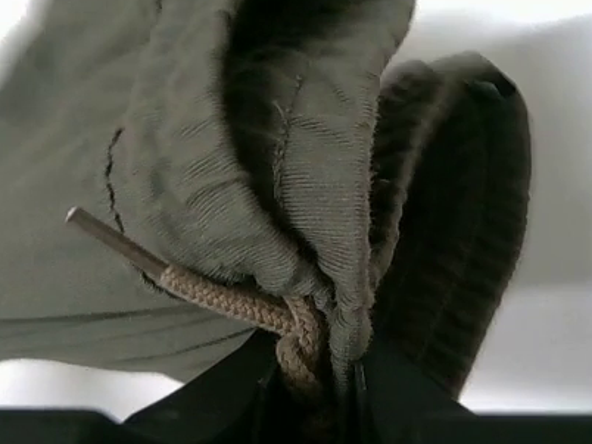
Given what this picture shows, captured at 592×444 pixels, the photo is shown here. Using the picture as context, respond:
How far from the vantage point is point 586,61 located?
0.889 feet

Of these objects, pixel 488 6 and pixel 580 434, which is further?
pixel 488 6

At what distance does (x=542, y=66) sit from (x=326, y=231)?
0.221 meters

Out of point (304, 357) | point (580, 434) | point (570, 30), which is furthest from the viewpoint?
point (570, 30)

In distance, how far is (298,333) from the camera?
4.44 inches

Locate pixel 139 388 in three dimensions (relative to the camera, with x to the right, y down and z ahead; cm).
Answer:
(-14.3, 15.4, 53.9)

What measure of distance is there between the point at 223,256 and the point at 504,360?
24.4 cm

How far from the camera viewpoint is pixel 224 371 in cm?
9.6

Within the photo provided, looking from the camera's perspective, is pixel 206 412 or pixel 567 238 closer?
pixel 206 412

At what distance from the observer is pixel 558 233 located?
28.8 cm

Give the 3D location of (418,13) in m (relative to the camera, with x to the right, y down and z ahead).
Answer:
(0.069, -0.117, 0.323)

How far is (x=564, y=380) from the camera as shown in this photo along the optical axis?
0.966 feet

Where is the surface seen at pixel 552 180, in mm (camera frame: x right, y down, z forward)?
(133, -22, 288)

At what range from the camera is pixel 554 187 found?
28.8 centimetres

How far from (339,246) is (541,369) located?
0.238m

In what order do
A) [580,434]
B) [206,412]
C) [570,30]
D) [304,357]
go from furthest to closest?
[570,30] > [304,357] > [206,412] > [580,434]

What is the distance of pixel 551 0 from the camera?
0.278 metres

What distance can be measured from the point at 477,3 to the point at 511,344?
0.613ft

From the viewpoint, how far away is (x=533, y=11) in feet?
0.931

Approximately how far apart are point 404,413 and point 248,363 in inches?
1.29

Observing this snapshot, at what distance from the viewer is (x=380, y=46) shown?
0.130 m

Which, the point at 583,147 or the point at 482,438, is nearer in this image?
the point at 482,438

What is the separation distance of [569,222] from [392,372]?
23.0 cm
